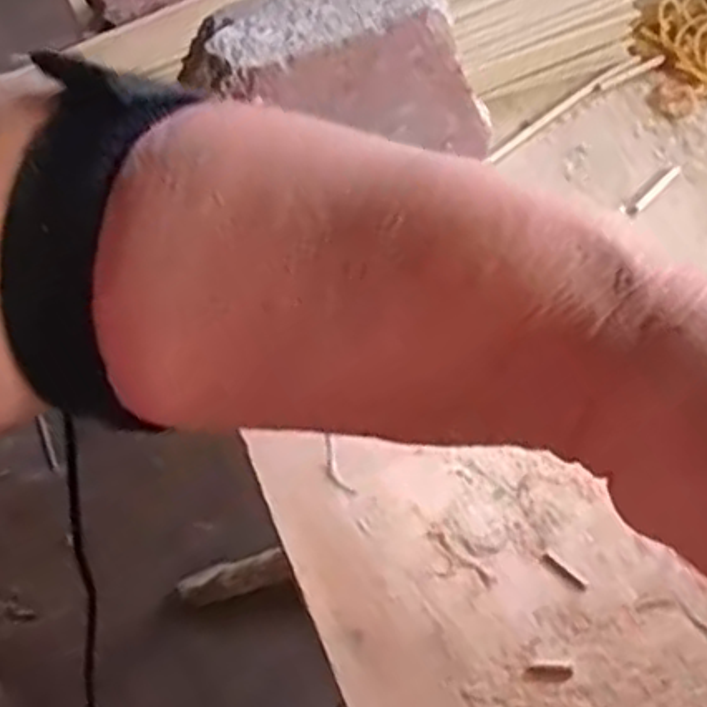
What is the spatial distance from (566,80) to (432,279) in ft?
1.137

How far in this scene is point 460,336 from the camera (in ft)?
0.596

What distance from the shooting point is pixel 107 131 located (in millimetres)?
208

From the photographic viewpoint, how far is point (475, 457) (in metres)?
0.368

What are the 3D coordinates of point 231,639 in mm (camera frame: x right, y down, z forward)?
(-137, 324, 1140)

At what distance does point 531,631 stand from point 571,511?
0.047 m

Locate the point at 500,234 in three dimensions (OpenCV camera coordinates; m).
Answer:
(0.027, -0.021, 0.180)

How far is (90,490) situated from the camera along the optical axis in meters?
1.170

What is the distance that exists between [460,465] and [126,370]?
17.9 cm

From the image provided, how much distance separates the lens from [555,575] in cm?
33.6

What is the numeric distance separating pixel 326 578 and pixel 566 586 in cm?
8.0

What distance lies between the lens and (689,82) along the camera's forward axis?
49.4 centimetres

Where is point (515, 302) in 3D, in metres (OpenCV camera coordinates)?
(0.029, -0.009, 0.176)

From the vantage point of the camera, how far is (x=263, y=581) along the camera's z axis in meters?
1.149

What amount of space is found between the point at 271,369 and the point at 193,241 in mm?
29

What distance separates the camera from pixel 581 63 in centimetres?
49.8

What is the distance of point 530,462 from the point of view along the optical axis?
0.364 m
